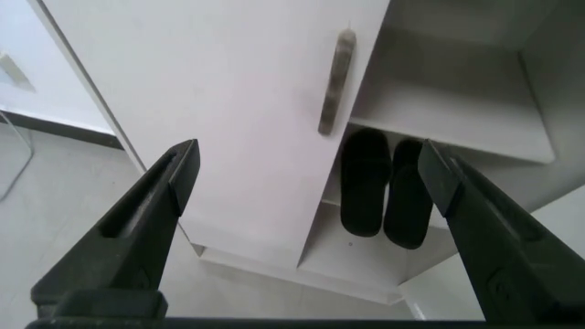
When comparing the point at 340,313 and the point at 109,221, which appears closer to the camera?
the point at 109,221

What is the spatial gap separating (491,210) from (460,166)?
0.073ft

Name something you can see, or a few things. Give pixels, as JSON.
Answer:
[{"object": "door handle", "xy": [334, 80]}]

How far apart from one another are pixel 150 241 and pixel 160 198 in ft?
0.04

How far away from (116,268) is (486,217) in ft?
0.32

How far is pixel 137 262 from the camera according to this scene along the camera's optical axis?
0.08 metres

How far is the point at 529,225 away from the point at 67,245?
920 mm

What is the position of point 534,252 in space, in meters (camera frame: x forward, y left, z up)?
(0.071, -0.058, -0.021)

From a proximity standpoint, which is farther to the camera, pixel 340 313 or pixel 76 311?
pixel 340 313

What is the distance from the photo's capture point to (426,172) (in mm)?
121

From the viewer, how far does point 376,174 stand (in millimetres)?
477

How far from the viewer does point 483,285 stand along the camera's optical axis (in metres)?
0.09

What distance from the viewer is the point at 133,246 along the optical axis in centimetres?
7.3

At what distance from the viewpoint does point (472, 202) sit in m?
0.09

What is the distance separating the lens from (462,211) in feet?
0.32

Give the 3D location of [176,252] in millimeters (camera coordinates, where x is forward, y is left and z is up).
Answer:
(736, 283, -219)

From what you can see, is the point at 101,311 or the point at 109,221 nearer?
the point at 101,311

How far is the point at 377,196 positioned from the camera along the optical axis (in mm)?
471
